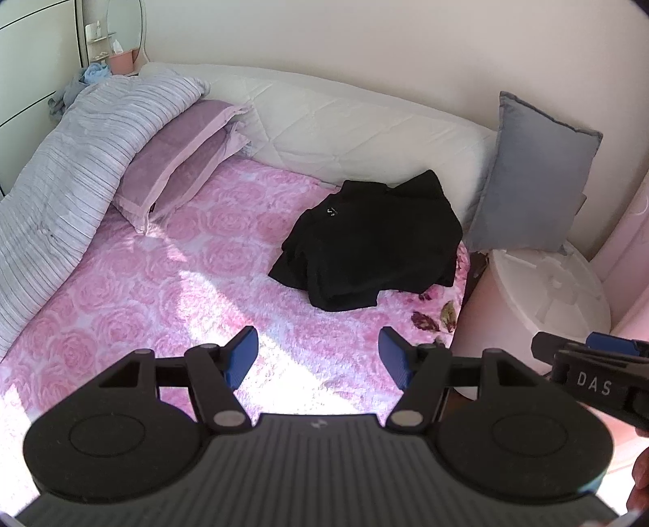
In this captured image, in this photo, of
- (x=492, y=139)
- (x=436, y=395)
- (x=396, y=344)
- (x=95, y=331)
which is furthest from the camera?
(x=492, y=139)

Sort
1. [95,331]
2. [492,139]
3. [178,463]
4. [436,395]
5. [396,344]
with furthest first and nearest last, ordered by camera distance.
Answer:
[492,139] > [95,331] > [396,344] > [436,395] > [178,463]

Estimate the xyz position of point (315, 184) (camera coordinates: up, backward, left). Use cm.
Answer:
(21.2, -85.8, 0.6)

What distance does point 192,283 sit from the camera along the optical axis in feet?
1.996

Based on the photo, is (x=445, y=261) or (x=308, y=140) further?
(x=308, y=140)

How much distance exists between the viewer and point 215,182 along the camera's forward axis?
2.760 feet

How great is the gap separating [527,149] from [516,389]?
2.353 ft

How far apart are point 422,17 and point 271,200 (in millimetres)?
692

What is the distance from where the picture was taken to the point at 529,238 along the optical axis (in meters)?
0.679

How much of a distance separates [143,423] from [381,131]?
31.06 inches

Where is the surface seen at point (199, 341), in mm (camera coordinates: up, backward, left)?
(-157, -520, 221)

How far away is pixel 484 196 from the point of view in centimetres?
66.2

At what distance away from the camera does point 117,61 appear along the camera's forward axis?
104.6 cm

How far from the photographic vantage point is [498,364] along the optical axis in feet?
0.265

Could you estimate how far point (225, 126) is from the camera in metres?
0.829

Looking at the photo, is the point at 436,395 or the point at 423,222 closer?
the point at 436,395

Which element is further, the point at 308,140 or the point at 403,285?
the point at 308,140

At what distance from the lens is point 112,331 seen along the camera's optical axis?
1.655 feet

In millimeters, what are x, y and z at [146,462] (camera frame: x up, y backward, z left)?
(-39, -41, 33)

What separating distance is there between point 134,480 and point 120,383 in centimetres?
4.7

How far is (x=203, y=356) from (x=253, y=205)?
0.729 metres

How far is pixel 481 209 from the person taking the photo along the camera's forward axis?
675mm

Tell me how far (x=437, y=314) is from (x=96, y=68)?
1.873 meters
